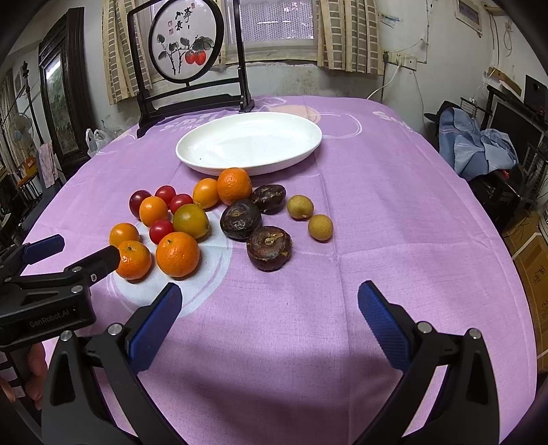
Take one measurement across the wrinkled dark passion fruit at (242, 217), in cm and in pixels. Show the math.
Actual span ≈ 4.3 cm
Edges: (225, 234), (255, 205)
Span in pixels = √((255 − 225)² + (234 − 205)²) = 42 px
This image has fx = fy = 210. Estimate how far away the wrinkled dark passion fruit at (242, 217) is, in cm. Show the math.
Depth = focal length × actual span / span in pixels = 210 × 4.3 / 42 = 21.5 cm
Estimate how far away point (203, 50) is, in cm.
39.0
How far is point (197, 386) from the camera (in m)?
0.116
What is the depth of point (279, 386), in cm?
11.6
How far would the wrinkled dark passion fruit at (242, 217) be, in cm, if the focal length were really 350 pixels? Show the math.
Depth = focal length × actual span / span in pixels = 350 × 4.3 / 42 = 35.8 cm
